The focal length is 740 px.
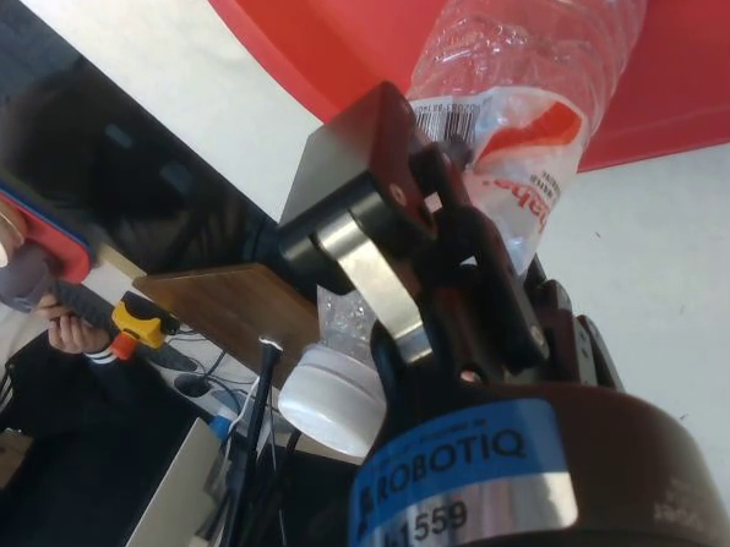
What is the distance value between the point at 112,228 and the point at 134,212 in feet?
0.209

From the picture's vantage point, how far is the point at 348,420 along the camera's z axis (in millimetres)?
202

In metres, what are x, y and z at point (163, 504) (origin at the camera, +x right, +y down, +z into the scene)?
(-0.364, 0.419, 1.357)

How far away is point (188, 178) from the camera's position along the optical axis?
1803 millimetres

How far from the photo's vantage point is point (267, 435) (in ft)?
5.083

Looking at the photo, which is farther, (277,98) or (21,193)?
(21,193)

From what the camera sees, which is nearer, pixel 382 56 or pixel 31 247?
pixel 382 56

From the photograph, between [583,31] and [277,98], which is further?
[277,98]

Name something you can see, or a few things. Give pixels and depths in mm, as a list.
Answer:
- bottle (534, 124): 228 mm

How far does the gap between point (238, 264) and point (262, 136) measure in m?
0.385

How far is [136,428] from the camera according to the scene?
176.5 cm

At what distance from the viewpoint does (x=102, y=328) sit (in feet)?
4.940

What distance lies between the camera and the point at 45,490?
1960 millimetres

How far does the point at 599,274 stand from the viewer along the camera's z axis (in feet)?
1.665

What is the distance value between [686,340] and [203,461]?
114.1 centimetres

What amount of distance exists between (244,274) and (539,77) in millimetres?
702

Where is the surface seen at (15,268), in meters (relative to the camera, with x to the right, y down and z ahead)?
(-0.545, -0.007, 1.181)

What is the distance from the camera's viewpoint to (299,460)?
1436mm
